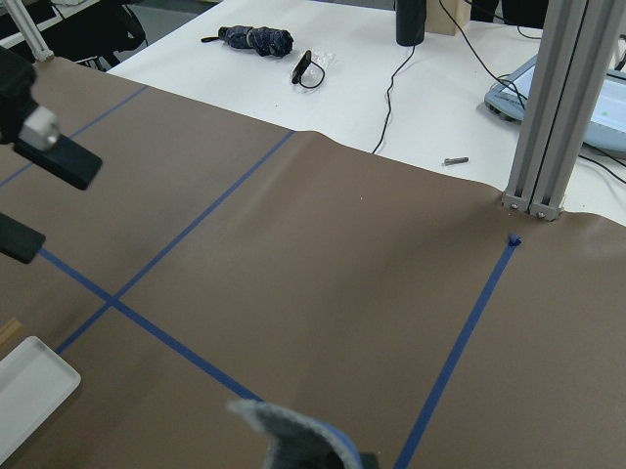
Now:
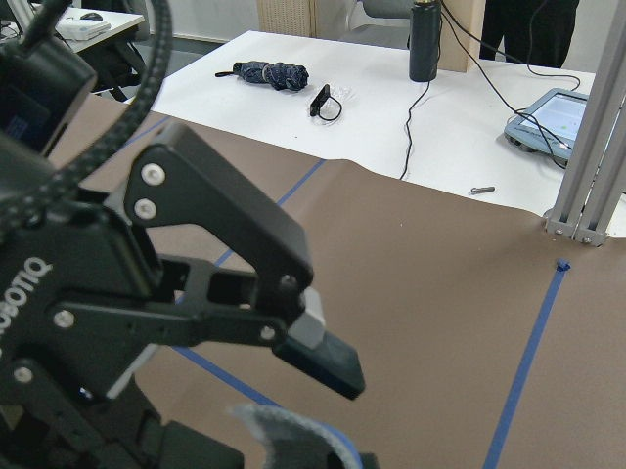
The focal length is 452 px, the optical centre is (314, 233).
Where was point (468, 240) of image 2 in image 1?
[424, 215]
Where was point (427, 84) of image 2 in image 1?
[413, 48]
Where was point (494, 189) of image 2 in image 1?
[467, 159]
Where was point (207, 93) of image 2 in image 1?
[192, 60]
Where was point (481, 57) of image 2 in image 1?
[473, 18]
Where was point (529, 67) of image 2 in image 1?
[519, 29]
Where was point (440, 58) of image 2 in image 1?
[427, 20]
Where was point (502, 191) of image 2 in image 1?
[475, 162]
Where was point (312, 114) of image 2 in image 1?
[294, 82]
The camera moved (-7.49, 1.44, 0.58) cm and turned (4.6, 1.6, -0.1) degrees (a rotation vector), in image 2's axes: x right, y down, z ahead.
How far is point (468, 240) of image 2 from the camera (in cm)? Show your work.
In image 1: (424, 215)
Lens distortion: small
Without the rotation = (424, 215) rotated by (-4.6, -1.6, 0.1) degrees = (411, 251)
Disparity in x = 411 − 468 = -57 px
Pixels from centre = 411 − 314 = 97 px
Depth = (focal length × move right − pixels from centre × move ahead) / disparity = (452 × (-7.49) − 97 × 0.58) / (-57) = (-3385.48 − 56.26) / (-57) = -3441.74 / (-57) = 60.4 cm
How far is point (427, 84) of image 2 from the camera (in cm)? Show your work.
In image 1: (413, 48)
Lens distortion: small
Without the rotation = (413, 48) rotated by (-4.6, -1.6, 0.1) degrees = (397, 90)
Disparity in x = 397 − 427 = -30 px
Pixels from centre = 397 − 314 = 83 px
Depth = (focal length × move right − pixels from centre × move ahead) / disparity = (452 × (-7.49) − 83 × 0.58) / (-30) = (-3385.48 − 48.14) / (-30) = -3433.62 / (-30) = 114.5 cm
